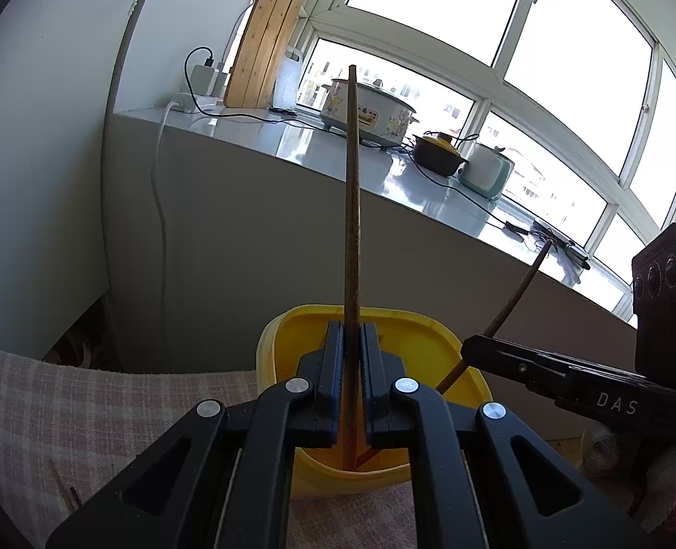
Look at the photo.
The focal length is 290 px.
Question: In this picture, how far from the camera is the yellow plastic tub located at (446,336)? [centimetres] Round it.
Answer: The depth is 21 cm.

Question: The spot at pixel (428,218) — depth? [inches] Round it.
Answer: 11 in from the camera.

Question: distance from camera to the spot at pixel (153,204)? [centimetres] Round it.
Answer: Maybe 31 cm.

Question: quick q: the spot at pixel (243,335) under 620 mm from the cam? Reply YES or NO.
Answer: YES

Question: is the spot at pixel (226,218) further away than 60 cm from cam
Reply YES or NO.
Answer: NO

